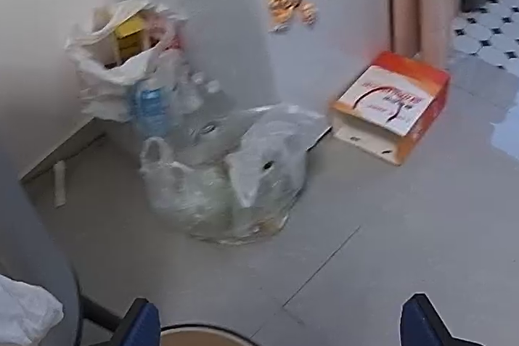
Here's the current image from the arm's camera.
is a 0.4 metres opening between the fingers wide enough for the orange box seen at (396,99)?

Yes.

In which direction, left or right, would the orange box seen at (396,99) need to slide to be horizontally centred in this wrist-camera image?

Left.

